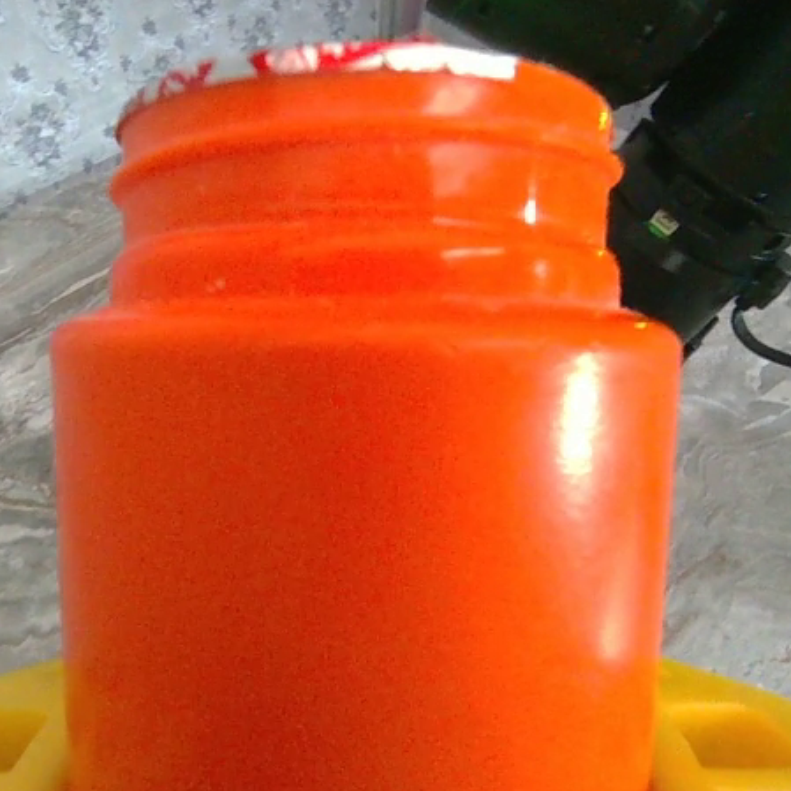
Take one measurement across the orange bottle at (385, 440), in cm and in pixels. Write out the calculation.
True span ≈ 5.1 cm
Edge pixels: (57, 440), (672, 440)
Span in pixels = 672 − 57 = 615 px
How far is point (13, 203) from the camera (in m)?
0.533
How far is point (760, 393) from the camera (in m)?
0.401
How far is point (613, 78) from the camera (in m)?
0.170
